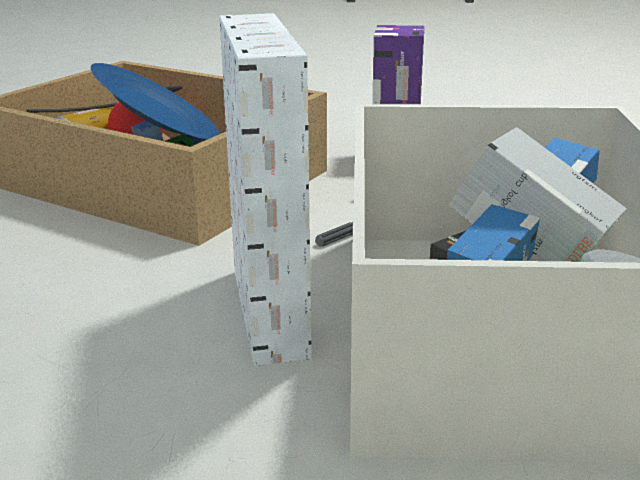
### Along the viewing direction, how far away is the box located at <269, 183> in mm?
672 mm

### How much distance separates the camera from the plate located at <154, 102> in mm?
1145 mm

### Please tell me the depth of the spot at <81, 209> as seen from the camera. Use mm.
1072 mm

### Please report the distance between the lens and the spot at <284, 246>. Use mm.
699 mm

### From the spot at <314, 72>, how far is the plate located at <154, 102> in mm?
676 mm

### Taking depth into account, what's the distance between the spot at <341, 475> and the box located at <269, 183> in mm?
241 mm

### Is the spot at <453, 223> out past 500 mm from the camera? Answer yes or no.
Yes

